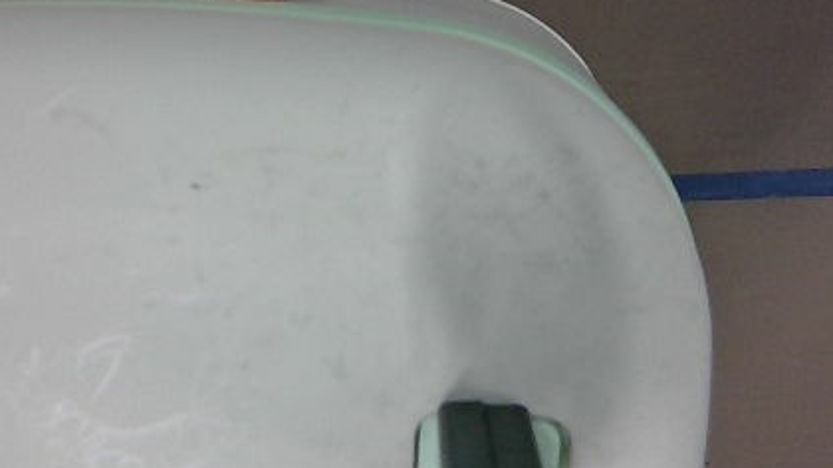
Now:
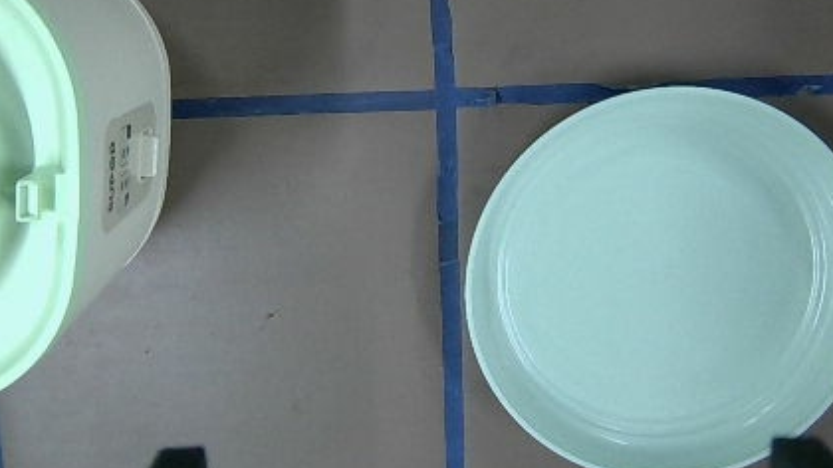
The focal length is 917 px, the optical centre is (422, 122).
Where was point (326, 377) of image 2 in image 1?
out of view
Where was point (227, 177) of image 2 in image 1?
hidden
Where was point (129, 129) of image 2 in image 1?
hidden
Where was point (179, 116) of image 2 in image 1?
hidden
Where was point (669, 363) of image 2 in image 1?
out of view
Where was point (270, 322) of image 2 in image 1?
out of view
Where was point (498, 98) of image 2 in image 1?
out of view
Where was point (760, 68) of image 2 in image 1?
out of view
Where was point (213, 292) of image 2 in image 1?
hidden
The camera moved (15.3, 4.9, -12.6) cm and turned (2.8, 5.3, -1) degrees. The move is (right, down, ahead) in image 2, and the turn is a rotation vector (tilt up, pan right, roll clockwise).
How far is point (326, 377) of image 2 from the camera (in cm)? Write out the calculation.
Same point in image 1: out of view, so can't triangulate
Depth ≈ 48.2 cm
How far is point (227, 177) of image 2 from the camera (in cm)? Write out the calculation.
Same point in image 1: hidden, so can't triangulate
Depth ≈ 46.4 cm
